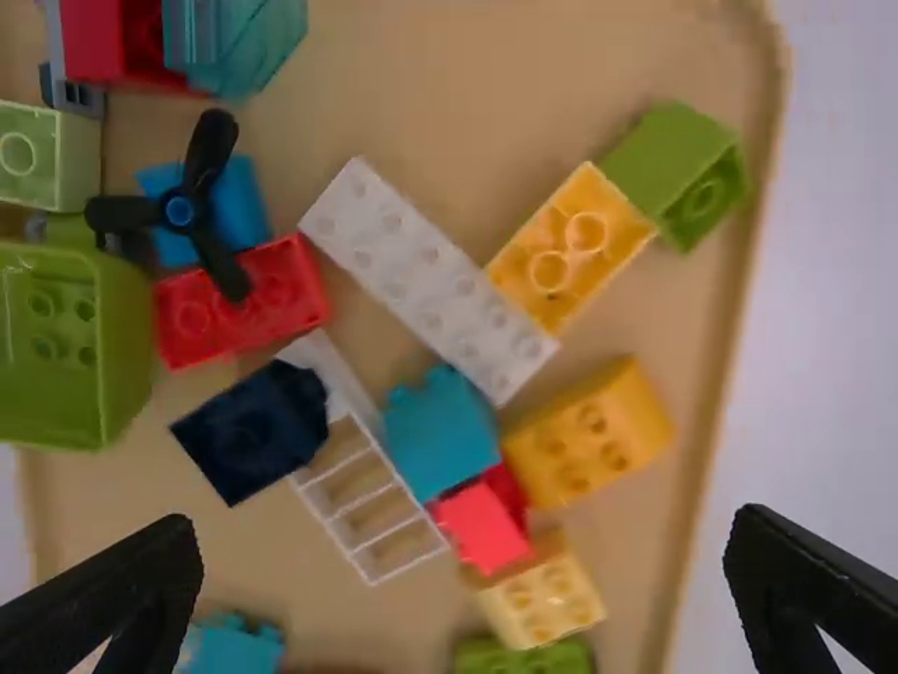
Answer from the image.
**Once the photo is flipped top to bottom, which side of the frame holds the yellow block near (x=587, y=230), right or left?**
right

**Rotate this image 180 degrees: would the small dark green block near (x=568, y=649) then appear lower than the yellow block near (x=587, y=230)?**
no

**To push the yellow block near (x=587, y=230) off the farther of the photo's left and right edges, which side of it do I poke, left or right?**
right

